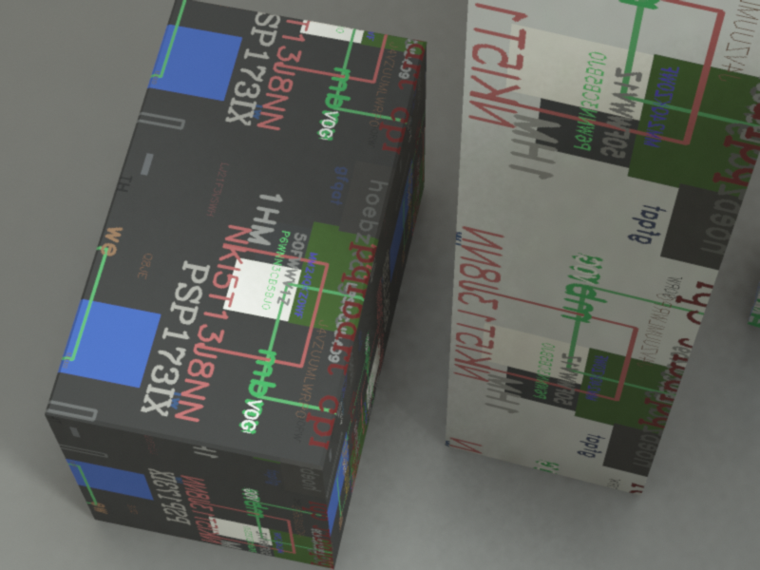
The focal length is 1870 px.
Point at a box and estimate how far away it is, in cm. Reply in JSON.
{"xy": [246, 282], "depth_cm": 43.7}
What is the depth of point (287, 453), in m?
0.418
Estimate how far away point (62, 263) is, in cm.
52.6
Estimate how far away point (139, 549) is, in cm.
49.0
